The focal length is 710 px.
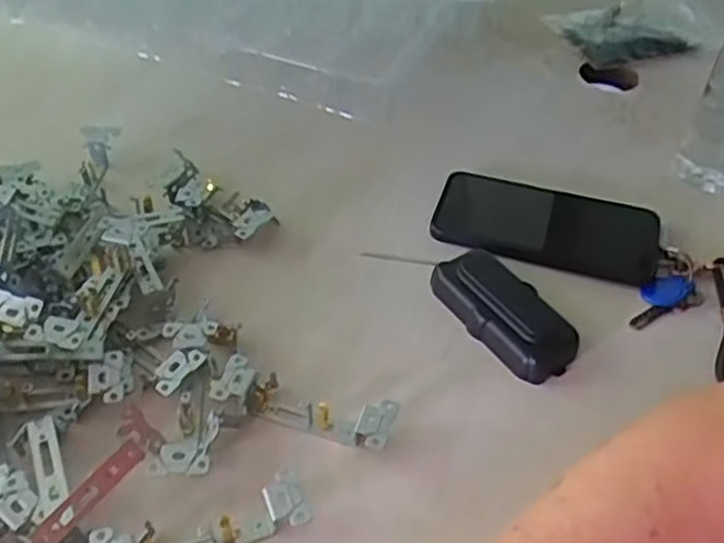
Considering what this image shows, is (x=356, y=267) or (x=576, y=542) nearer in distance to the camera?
(x=576, y=542)

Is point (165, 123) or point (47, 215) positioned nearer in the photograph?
point (47, 215)

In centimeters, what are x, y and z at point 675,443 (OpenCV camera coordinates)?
(14.8, 8.2, 33.8)

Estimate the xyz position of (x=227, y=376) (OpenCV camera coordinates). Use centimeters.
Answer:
(-7.9, 6.2, 41.9)

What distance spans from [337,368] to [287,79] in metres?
0.221

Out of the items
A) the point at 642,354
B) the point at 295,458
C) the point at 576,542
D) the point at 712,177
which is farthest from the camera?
the point at 712,177

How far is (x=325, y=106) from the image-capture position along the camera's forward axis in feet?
1.724

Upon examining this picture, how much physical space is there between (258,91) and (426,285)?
0.201 m

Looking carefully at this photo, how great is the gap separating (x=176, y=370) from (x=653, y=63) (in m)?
0.605

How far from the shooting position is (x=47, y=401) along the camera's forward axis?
0.427 m

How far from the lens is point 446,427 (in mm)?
434

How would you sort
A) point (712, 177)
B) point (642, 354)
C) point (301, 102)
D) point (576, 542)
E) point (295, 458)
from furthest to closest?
1. point (712, 177)
2. point (301, 102)
3. point (642, 354)
4. point (295, 458)
5. point (576, 542)

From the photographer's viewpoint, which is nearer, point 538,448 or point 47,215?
point 538,448

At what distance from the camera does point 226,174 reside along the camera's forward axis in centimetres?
60.3

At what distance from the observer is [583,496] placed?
32.5 cm

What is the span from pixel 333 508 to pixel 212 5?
36.9cm

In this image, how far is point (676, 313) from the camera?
0.500 meters

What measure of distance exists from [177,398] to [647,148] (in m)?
0.486

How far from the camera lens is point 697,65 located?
798 millimetres

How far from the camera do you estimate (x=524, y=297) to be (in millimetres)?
485

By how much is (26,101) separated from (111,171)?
11.2 cm

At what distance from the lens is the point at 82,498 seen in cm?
36.4

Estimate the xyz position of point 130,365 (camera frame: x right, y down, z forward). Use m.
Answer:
(-0.146, 0.059, 0.451)
